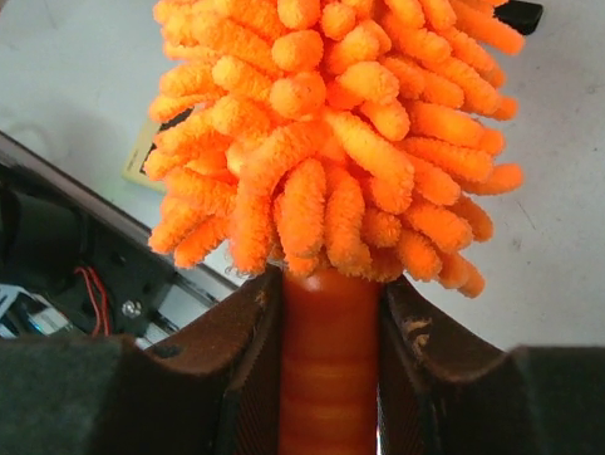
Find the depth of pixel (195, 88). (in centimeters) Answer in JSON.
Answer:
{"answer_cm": 11.2}
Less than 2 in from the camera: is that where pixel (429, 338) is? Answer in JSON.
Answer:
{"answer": false}
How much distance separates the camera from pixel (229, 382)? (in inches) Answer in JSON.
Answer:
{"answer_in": 2.5}
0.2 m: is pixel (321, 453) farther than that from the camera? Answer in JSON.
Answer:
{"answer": false}
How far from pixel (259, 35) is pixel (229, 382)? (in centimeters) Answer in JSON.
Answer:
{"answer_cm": 7.3}
